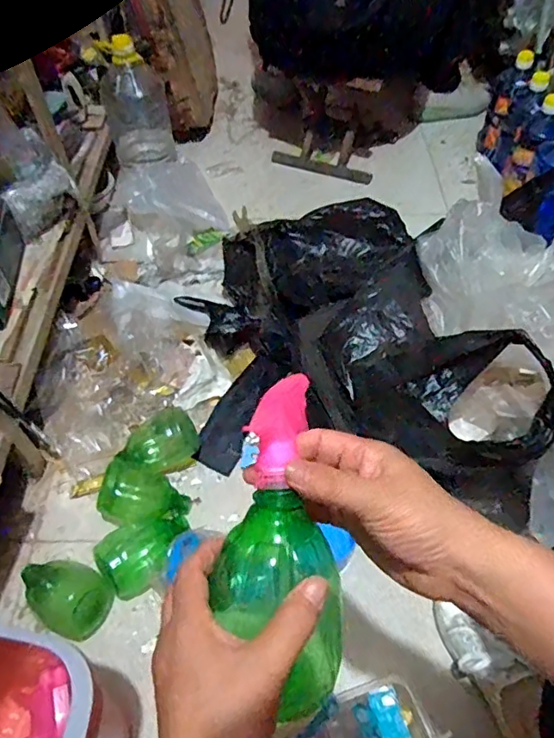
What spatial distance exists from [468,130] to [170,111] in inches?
32.62

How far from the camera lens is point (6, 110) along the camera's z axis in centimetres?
94.2

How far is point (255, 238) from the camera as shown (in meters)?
1.205

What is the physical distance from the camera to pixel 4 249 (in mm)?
889

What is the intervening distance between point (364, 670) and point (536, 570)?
1.668 feet

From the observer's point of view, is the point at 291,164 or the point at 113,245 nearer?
the point at 113,245

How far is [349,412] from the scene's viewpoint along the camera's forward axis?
0.658m

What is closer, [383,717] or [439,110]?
[383,717]

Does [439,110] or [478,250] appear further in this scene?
[439,110]

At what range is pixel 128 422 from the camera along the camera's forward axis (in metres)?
0.941

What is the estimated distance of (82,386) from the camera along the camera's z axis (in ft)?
3.169

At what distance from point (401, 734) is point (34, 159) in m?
1.065

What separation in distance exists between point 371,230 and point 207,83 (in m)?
0.824

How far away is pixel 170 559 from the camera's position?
28.69 inches

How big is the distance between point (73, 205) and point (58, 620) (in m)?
0.751

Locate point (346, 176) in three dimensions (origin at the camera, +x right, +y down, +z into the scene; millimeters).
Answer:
(181, -502, 1378)

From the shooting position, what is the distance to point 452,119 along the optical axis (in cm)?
153.6

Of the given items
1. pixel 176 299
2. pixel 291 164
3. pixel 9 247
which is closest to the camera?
pixel 9 247

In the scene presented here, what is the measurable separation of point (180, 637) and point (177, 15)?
153.2 centimetres

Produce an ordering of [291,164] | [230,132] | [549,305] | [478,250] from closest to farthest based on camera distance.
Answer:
[549,305]
[478,250]
[291,164]
[230,132]

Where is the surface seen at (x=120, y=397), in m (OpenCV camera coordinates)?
(-0.283, 0.052, 0.951)

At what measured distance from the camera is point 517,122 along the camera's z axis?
4.001 ft

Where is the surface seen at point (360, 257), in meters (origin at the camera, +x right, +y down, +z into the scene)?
(0.183, -0.246, 1.165)
